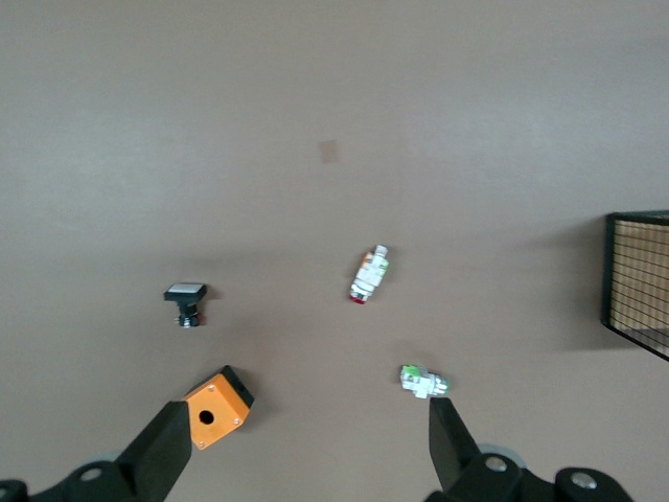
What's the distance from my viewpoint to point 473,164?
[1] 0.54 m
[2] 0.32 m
[1] 0.54 m
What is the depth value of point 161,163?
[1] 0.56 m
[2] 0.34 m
[1] 0.56 m
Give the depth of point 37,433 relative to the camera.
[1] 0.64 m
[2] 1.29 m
[1] 0.64 m
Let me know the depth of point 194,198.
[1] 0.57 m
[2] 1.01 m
[1] 0.57 m
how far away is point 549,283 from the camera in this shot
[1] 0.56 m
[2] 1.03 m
[1] 0.56 m
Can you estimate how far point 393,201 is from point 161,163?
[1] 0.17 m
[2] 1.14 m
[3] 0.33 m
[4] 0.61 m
[3] 0.33 m
